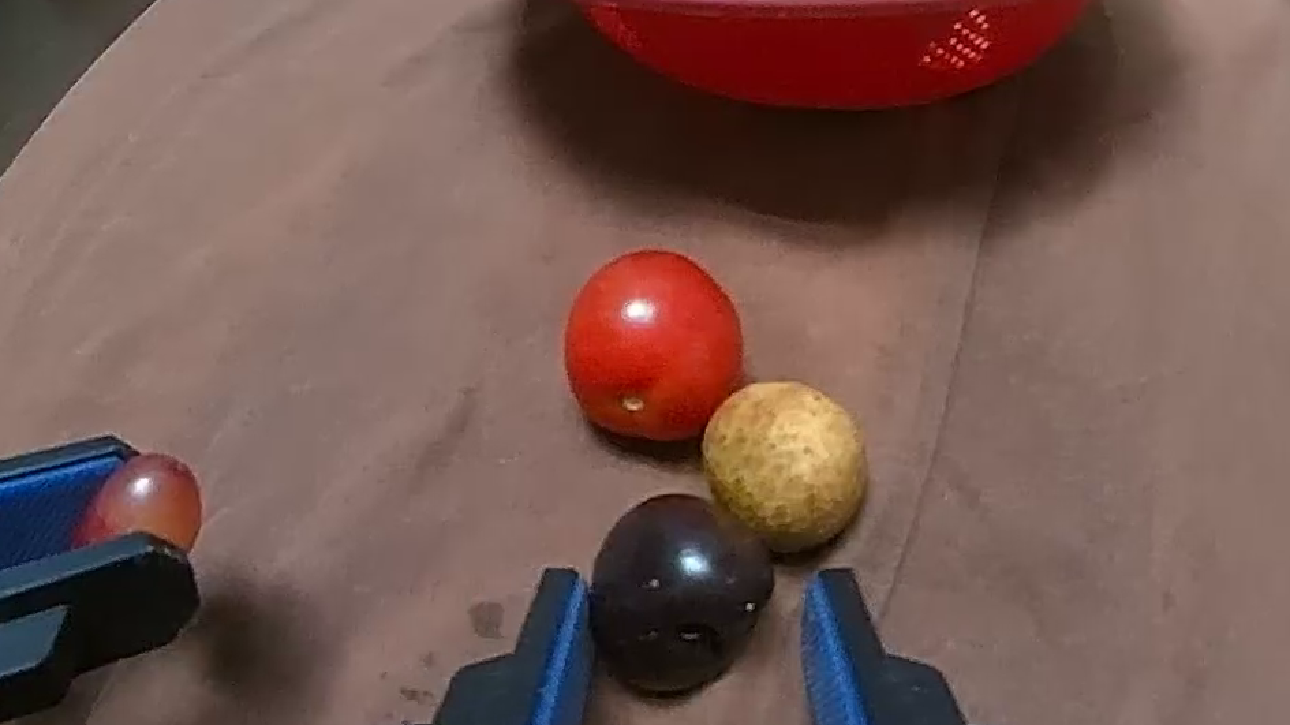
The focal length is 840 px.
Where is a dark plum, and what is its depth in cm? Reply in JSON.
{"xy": [681, 593], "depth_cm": 11.4}
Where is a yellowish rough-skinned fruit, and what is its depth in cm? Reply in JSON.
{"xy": [784, 467], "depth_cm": 12.3}
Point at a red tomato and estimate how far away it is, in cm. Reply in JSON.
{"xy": [654, 344], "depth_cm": 13.4}
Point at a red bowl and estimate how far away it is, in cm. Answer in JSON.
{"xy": [829, 51], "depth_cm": 15.3}
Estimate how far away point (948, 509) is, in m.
0.135
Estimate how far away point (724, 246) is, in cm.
17.6
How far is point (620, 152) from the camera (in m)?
0.199
